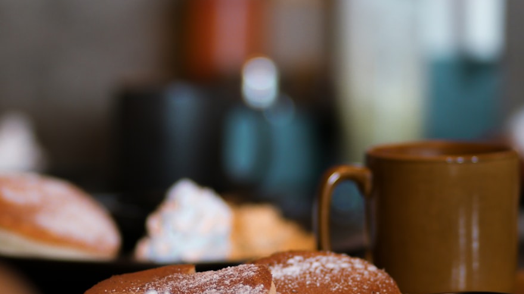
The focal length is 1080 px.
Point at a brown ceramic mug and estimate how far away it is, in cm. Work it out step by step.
Position in the image: (436, 213)
Endpoints: (322, 181), (517, 237)
Apparent size = sqrt((517 - 322)**2 + (237 - 181)**2) = 203 px
True size ~ 12.4 cm
Distance = focal length * true size / apparent size = 1080 * 12.4 / 203 = 66.0 cm
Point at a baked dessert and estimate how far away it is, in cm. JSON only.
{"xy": [217, 289], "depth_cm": 54.5}
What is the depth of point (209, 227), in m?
0.772
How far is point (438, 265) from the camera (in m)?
0.654
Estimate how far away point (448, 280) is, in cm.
65.2
